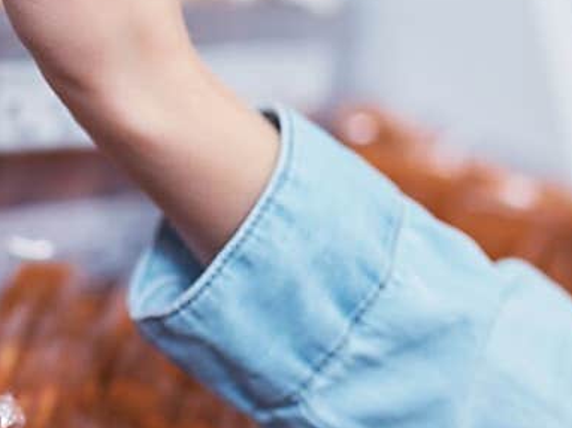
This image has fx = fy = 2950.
1. Give me the width of the shirt cuff, please. Measure in mm.
104 mm
